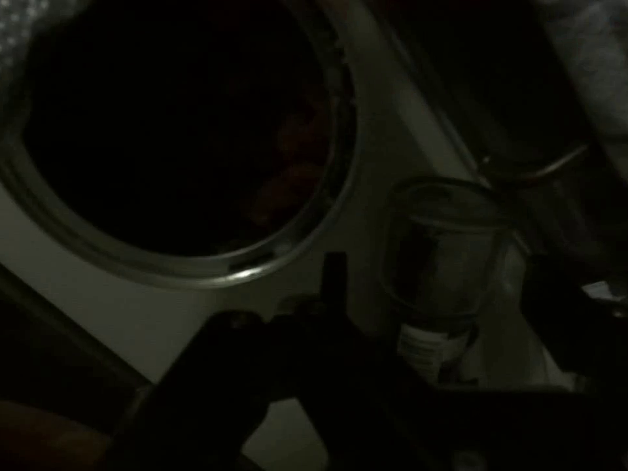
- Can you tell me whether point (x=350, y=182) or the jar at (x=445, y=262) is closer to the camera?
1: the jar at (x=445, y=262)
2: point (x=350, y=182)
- 2
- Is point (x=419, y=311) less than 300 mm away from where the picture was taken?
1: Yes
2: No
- 1
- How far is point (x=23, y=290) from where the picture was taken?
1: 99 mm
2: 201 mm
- 2
